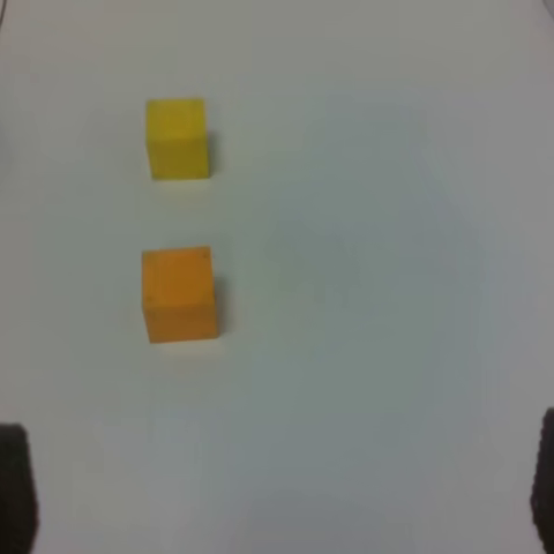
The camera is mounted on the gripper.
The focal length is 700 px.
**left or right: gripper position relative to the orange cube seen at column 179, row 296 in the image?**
Right

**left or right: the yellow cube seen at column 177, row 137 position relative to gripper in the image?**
Left

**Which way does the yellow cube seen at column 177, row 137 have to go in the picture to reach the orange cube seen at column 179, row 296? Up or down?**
Down

